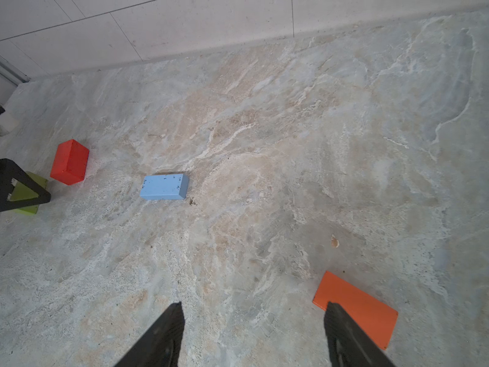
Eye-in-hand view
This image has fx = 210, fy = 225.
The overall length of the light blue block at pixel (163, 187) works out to 6.4 cm.
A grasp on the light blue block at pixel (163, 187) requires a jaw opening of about 3.2 cm.
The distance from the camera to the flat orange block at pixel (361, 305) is 17.1 cm.
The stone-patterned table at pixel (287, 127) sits 27.3 cm from the camera.
